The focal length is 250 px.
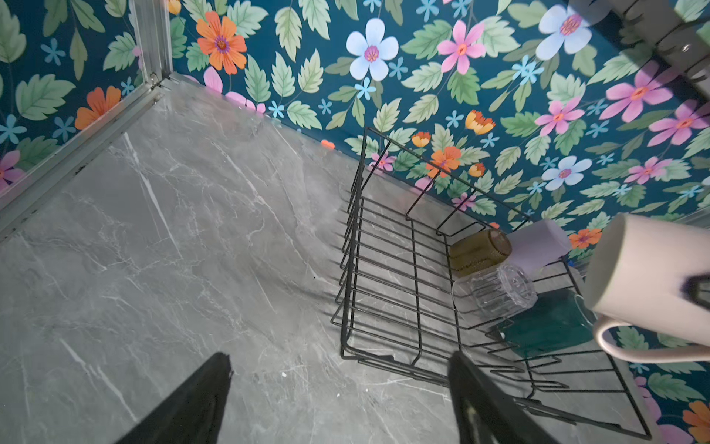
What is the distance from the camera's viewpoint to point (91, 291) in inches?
9.89

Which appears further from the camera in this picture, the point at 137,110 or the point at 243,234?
the point at 137,110

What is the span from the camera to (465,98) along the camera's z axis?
471 millimetres

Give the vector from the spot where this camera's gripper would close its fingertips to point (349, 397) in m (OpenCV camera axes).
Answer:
(0.011, 0.145, 0.207)

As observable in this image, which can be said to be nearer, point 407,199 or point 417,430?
point 417,430

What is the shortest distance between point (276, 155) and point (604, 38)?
0.554 meters

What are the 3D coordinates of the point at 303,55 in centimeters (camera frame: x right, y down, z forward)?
(-6.7, -28.4, 44.4)

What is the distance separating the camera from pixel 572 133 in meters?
0.495

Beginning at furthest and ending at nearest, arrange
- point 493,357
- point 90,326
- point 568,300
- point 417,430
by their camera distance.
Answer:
point 493,357
point 568,300
point 417,430
point 90,326

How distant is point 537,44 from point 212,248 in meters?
0.574

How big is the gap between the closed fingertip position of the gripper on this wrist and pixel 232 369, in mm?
228

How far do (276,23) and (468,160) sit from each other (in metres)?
0.460

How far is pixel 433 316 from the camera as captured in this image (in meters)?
0.393

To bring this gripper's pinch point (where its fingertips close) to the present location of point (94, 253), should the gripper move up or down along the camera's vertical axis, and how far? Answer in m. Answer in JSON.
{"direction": "up", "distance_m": 0.022}

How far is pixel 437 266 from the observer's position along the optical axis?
486 millimetres

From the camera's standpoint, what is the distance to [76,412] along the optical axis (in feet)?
0.678

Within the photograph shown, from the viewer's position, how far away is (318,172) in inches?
19.00

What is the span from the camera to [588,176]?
55.7cm

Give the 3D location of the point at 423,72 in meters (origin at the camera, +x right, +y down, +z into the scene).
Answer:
(0.150, -0.257, 0.446)

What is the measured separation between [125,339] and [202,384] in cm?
24.9

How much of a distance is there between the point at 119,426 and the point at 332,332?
217mm

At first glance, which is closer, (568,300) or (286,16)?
(568,300)

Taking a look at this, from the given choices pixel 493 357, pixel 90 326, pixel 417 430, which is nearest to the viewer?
pixel 90 326

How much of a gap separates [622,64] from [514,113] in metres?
0.151

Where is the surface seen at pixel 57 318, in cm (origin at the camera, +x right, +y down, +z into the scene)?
(-26.5, 8.2, 23.1)

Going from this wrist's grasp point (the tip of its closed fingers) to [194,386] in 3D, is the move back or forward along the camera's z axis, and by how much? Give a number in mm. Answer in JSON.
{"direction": "back", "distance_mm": 22}

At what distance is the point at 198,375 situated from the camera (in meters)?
0.076
